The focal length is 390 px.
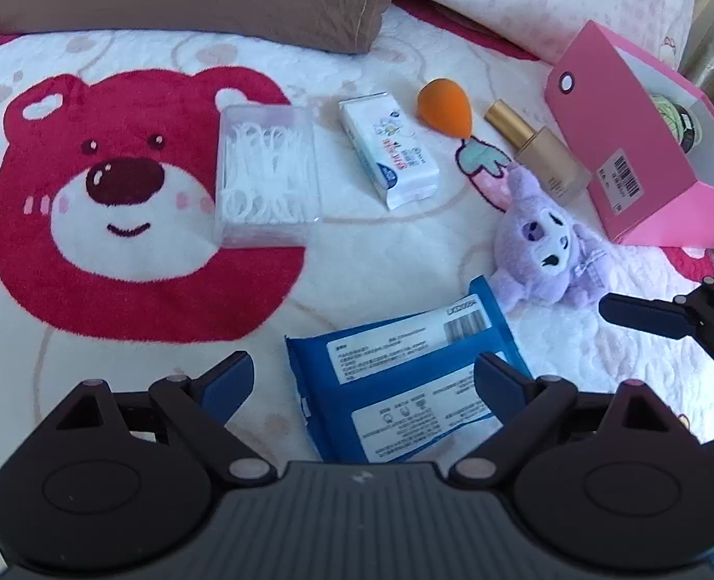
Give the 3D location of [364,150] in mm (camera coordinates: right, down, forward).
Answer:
(5, -93, 245)

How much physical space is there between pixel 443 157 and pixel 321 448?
0.720ft

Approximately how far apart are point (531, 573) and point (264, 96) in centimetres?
29.4

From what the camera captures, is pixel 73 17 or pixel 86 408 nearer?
pixel 86 408

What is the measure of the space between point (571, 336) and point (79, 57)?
450mm

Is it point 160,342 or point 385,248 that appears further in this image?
point 385,248

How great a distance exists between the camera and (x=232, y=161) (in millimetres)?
200

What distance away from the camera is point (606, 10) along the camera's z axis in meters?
0.316

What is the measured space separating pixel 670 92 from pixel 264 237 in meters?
0.533

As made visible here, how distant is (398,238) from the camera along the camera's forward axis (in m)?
0.240

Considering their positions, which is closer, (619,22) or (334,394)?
(334,394)

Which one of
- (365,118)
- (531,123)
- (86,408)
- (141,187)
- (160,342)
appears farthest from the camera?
(531,123)

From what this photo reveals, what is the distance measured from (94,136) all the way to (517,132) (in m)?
0.333

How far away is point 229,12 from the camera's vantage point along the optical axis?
243 millimetres

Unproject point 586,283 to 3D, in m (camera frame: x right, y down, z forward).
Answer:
(0.156, -0.002, 0.230)

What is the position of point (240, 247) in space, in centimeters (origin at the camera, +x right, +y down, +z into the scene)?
(-6.6, -2.3, 21.1)

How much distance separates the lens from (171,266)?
0.641 ft

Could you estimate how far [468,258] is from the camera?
0.248 metres

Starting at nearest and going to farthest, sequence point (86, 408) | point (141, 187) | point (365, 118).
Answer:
point (86, 408), point (141, 187), point (365, 118)

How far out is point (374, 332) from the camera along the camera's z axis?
7.66 inches

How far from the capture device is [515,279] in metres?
0.227

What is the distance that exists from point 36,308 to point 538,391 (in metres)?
0.240

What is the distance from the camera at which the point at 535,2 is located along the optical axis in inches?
11.66
